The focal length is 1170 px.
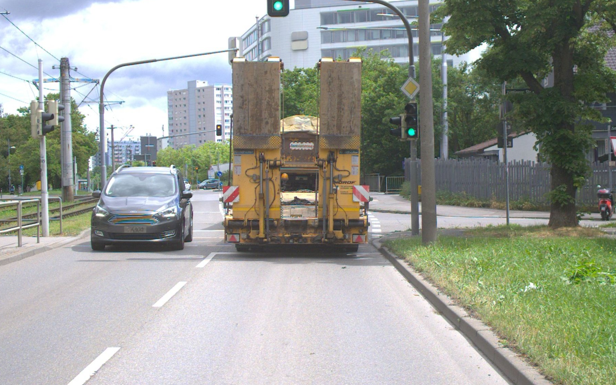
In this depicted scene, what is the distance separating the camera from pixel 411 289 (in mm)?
15590

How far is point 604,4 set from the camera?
23.4 metres

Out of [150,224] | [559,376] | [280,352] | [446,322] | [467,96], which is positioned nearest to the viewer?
[559,376]

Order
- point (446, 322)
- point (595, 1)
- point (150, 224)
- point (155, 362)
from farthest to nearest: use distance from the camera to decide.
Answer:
1. point (595, 1)
2. point (150, 224)
3. point (446, 322)
4. point (155, 362)

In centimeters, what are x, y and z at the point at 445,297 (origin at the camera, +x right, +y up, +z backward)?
(158, -120, -1339)

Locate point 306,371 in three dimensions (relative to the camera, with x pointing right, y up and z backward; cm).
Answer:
(-1, -140, -922)

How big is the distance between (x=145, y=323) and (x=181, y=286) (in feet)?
12.2

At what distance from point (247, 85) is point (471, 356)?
10.7 meters

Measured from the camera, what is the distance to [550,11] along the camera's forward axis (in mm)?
26261

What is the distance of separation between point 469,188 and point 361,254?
28501 millimetres

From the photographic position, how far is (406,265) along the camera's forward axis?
18.8 metres

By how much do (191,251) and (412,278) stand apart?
646 cm

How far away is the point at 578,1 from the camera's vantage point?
23.6m

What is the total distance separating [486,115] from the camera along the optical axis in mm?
74163

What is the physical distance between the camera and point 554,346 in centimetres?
885

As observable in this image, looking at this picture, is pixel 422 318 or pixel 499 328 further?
pixel 422 318

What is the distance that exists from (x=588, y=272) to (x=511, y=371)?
5.02 m

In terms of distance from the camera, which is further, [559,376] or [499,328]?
[499,328]

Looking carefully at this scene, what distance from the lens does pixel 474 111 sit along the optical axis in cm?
7524

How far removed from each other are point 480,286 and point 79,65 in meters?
58.1

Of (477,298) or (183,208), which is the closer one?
(477,298)

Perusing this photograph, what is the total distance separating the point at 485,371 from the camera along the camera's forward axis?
9.25m

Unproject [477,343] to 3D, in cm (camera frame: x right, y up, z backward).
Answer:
(154, -136, -1066)
